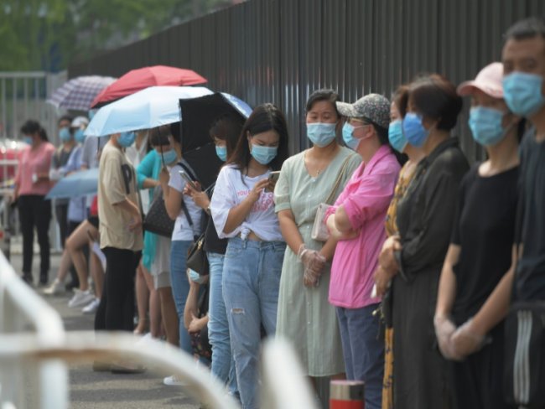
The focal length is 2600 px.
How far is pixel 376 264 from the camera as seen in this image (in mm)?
13353

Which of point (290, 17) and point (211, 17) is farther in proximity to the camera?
point (211, 17)

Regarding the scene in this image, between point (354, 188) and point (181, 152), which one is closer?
point (354, 188)

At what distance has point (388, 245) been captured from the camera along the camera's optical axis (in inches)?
470

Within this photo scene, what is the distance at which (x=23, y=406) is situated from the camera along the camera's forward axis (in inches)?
363

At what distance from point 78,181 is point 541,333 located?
1790cm

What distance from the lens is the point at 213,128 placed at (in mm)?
17327

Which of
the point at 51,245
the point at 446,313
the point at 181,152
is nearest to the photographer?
the point at 446,313

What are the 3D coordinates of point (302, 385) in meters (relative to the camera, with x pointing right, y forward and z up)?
(0.06, 5.47, -0.38)

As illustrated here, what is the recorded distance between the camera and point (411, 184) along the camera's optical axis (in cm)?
1173

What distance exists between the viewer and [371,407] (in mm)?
13323

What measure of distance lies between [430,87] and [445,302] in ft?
4.22

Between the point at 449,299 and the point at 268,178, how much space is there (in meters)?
5.03

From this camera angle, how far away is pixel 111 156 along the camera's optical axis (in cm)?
2101

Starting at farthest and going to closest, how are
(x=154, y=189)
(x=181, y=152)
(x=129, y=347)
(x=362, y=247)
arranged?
(x=154, y=189), (x=181, y=152), (x=362, y=247), (x=129, y=347)

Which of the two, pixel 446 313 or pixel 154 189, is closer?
pixel 446 313

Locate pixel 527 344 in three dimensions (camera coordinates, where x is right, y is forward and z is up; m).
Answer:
(0.92, 9.40, -0.51)

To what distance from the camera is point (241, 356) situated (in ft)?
50.9

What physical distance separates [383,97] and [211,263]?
10.6ft

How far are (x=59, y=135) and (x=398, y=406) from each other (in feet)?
86.8

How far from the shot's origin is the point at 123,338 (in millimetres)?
5969

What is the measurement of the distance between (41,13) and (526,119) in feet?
230

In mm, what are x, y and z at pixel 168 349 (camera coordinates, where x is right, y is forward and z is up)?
(-248, 6227, -347)
